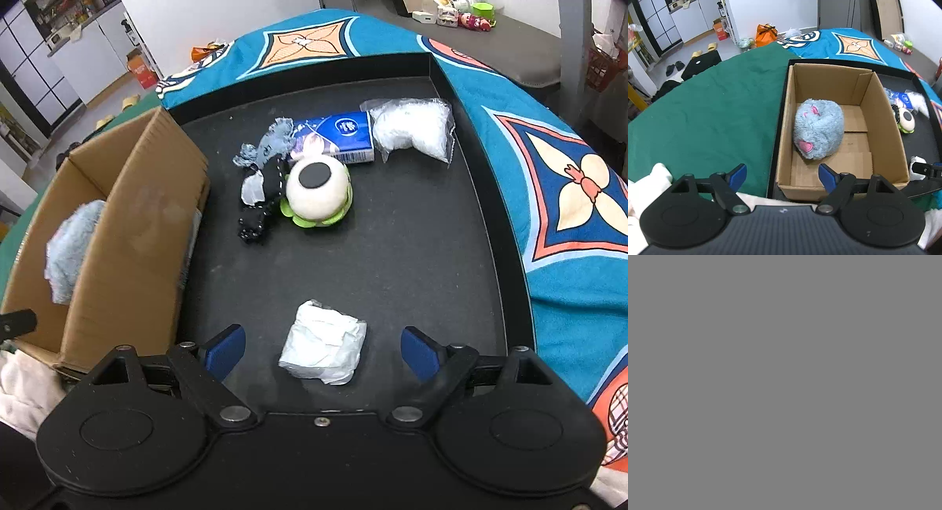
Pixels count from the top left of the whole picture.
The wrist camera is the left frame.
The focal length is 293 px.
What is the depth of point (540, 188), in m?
0.190
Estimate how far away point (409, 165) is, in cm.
22.3
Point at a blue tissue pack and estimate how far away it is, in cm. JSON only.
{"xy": [338, 135], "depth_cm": 22.4}
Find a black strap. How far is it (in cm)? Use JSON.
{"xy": [261, 204], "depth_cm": 21.6}
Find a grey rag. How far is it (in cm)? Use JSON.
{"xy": [267, 147], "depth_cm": 23.5}
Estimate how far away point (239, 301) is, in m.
0.202
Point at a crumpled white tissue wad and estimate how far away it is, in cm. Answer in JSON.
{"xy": [324, 348], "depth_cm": 14.9}
